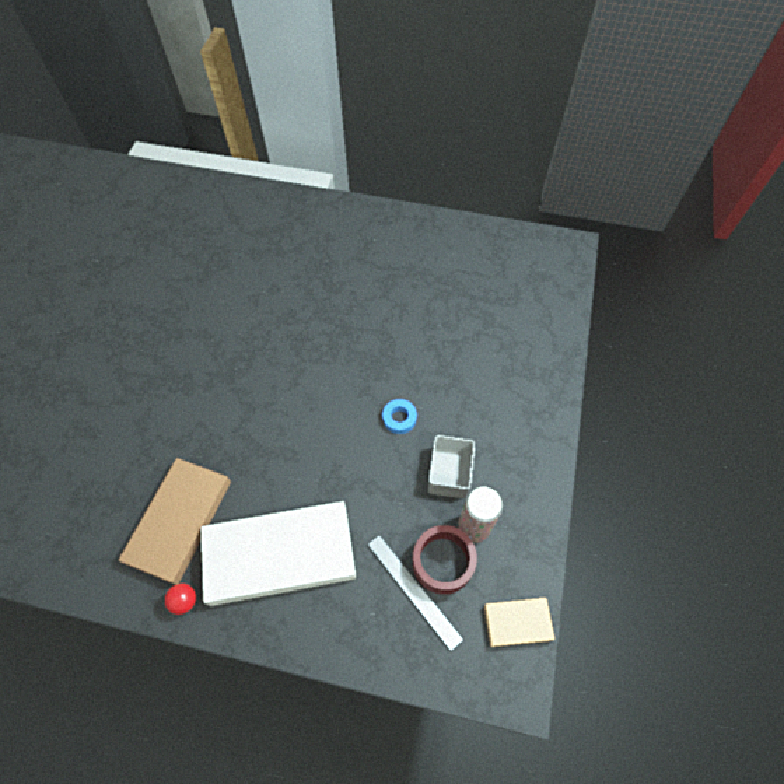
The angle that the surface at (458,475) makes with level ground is 0°.
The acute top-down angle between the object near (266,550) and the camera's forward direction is 81°.
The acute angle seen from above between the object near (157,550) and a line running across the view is 70°.
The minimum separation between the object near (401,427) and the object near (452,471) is 5 cm.
